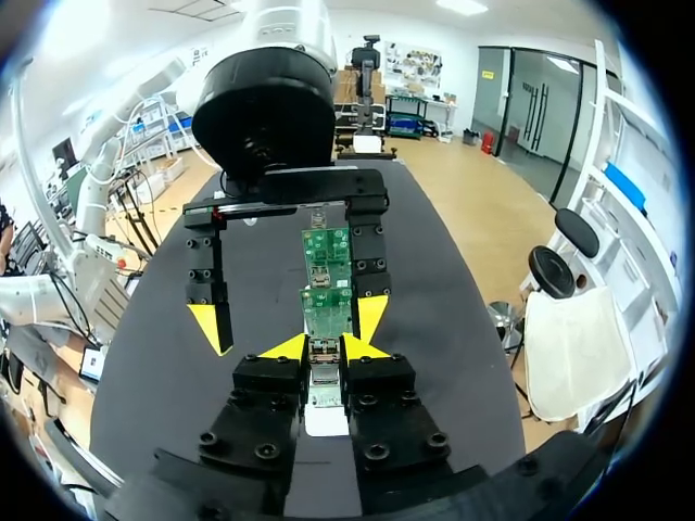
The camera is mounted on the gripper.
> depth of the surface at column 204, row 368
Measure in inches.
approx. 10.1 in
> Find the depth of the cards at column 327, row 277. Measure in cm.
approx. 17.8 cm
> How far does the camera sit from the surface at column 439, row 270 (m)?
approx. 0.379 m
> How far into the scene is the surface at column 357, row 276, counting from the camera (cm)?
approx. 13.5 cm
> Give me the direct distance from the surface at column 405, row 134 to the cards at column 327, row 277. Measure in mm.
approx. 3882 mm
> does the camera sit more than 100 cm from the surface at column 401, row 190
no
